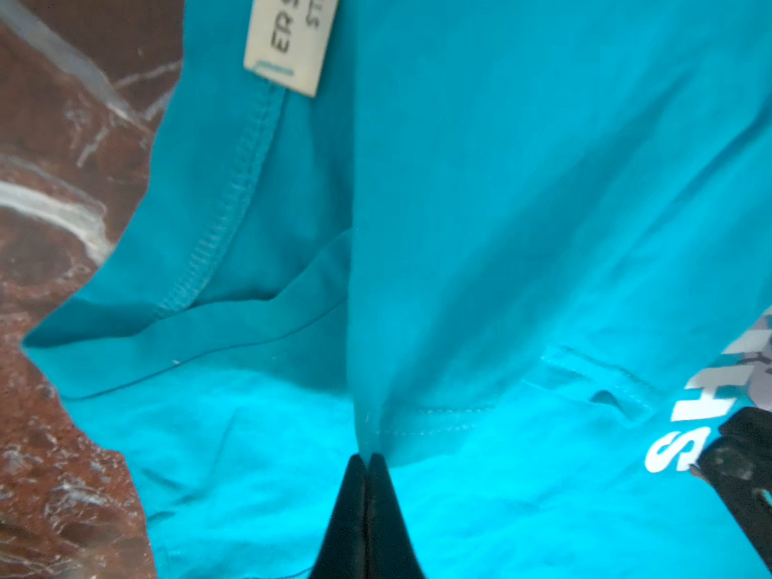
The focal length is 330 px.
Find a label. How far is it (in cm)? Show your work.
Position in the image: (289, 25)
Opposite edges: (249, 30), (325, 48)
Span in pixels = sqrt((325 - 249)**2 + (48 - 30)**2) = 78 px
Real span ~ 1.6 cm
Distance from the camera = focal length * real span / span in pixels = 330 * 1.6 / 78 = 6.8 cm
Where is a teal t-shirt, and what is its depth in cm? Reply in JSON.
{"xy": [559, 123], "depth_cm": 8.0}
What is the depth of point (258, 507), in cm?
12.7
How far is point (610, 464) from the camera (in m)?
0.148
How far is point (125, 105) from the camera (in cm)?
7.4
